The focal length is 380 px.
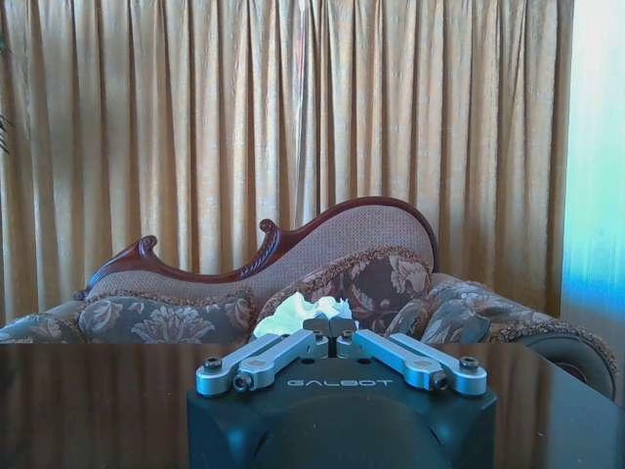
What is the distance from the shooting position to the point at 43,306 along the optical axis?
2.294m

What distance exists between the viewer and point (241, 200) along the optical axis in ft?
7.567

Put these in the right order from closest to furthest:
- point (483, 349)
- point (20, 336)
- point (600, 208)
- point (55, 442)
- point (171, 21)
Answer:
point (55, 442) → point (483, 349) → point (20, 336) → point (600, 208) → point (171, 21)

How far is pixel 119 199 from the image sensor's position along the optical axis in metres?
2.307

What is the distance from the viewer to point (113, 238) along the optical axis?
233.3cm

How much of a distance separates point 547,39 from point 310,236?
1.959 metres

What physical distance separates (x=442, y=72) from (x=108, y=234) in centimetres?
227.1

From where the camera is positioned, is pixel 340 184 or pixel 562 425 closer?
pixel 562 425

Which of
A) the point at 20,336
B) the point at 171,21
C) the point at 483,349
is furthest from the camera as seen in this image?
the point at 171,21

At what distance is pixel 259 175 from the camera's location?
2.299 m

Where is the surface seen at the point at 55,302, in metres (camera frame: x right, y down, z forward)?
(-1.541, 0.400, 2.308)

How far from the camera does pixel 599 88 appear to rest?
5.733ft

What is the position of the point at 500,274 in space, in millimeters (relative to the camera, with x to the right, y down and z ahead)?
(1206, 234, 2387)

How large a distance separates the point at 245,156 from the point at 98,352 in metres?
1.815

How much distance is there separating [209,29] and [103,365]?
87.10 inches

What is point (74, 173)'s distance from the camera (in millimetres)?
2279

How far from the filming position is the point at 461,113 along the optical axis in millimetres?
2332

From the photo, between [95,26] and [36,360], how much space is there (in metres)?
2.327

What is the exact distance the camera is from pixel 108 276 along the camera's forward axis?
175.4 centimetres

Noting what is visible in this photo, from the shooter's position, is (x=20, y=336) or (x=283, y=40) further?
(x=283, y=40)

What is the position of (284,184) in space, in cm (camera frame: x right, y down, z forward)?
(-14.2, -31.7, 230.5)

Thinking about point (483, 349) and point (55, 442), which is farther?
point (483, 349)

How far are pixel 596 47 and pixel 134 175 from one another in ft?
8.211
